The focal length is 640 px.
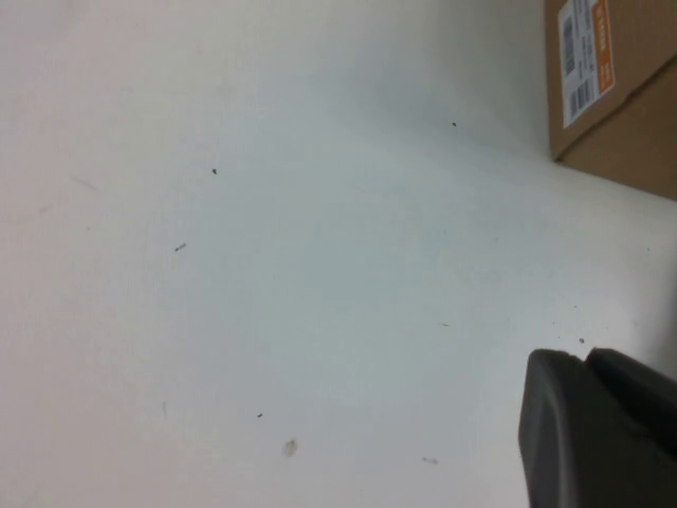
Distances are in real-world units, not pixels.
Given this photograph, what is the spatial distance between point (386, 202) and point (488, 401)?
13.1 centimetres

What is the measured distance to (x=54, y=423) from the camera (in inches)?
11.24

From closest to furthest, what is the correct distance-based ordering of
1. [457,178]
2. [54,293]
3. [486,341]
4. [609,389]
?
[609,389], [54,293], [486,341], [457,178]

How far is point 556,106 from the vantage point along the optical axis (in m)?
0.45

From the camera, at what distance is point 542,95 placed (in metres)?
0.47

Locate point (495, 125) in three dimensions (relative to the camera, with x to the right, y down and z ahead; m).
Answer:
(0.110, -0.099, 0.444)

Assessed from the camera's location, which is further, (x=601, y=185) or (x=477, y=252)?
(x=601, y=185)

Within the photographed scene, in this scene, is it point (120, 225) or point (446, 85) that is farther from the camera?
point (446, 85)

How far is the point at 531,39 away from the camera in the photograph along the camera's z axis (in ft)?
1.61

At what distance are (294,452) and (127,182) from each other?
165 millimetres

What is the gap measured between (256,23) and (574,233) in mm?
249

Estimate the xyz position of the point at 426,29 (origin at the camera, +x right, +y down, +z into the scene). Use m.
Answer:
(0.065, -0.170, 0.459)

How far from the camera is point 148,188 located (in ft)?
1.13

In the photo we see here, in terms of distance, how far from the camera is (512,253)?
40.7 centimetres

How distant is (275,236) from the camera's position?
35.8 cm

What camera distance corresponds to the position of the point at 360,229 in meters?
0.38

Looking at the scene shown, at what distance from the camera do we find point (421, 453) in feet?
1.10

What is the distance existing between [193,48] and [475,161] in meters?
0.19

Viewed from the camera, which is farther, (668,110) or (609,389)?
(668,110)

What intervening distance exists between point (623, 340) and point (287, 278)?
0.22 metres

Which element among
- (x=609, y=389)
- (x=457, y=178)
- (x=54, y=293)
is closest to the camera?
(x=609, y=389)

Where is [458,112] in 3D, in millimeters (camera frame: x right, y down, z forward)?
(84, -106, 438)

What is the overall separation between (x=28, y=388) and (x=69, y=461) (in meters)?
0.04
